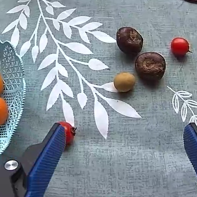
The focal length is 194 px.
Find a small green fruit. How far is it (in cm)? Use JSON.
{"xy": [124, 81], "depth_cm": 24.6}
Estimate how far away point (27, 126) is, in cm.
23.4
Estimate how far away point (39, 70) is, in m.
0.272
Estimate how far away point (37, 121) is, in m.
0.239
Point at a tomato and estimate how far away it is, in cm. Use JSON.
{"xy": [70, 132], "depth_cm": 21.9}
